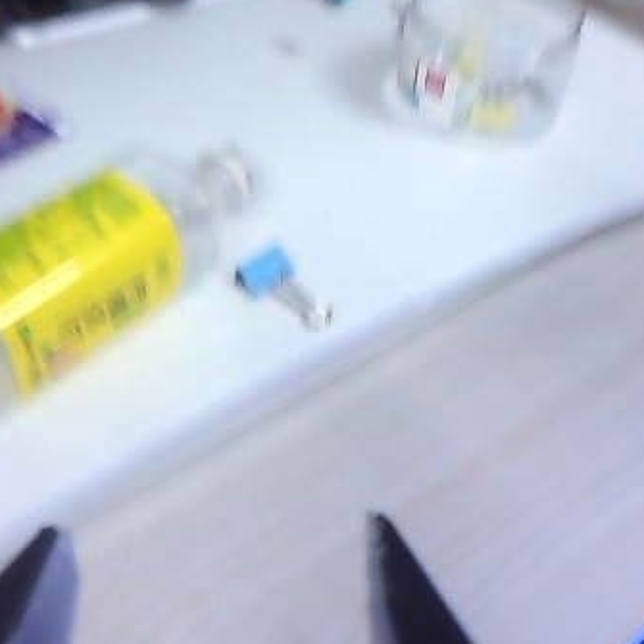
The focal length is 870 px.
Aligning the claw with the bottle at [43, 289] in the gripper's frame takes 9.0 cm to the left and 10.8 cm down.
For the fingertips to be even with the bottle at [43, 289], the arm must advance 20.2 cm.
